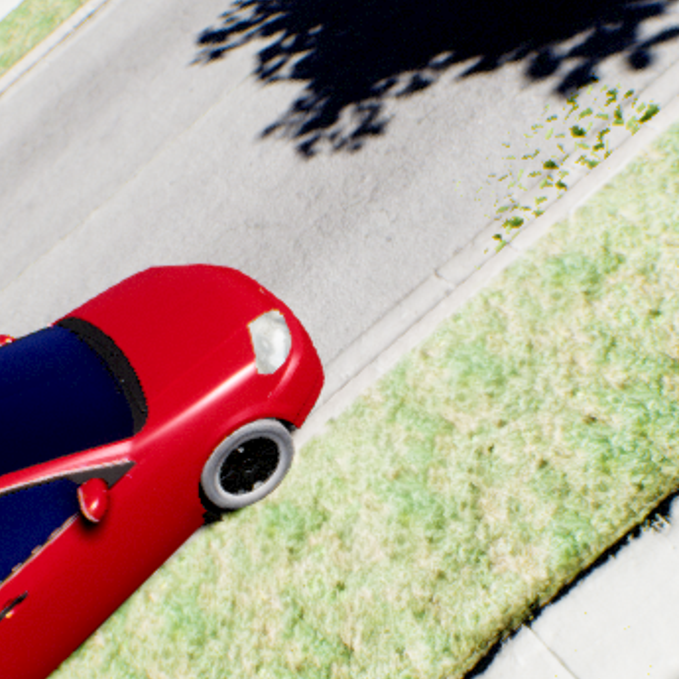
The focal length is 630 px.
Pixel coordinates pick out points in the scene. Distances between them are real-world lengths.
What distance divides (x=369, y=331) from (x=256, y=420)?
1.43 m

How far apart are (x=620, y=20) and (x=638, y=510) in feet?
14.8

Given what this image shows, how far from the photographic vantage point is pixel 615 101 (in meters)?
5.49

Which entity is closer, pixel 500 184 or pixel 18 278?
pixel 500 184

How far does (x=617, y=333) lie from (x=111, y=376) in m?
3.32

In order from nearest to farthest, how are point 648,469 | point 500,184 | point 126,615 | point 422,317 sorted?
point 648,469 → point 126,615 → point 422,317 → point 500,184

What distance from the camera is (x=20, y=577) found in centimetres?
352

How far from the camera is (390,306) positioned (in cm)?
516

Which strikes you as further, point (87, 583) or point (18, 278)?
point (18, 278)

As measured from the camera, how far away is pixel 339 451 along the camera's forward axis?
4.42m

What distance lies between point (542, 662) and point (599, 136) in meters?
4.02

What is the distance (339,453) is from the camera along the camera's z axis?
441 cm

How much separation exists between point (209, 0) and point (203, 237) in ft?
14.6

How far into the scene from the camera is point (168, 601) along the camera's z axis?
4234 millimetres

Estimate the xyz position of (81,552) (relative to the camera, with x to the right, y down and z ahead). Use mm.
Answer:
(-1566, 1294, 3637)

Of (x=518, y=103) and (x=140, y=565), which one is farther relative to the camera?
(x=518, y=103)

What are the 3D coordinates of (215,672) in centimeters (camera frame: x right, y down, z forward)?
(-82, 217, 381)

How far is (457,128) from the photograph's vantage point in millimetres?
6014

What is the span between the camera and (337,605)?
3776 mm

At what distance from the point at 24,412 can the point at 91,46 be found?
7.97 meters

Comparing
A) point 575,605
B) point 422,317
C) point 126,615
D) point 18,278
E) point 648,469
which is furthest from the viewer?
point 18,278

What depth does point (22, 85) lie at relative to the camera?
33.9ft

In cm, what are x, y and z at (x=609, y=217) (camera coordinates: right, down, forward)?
(192, -83, 471)
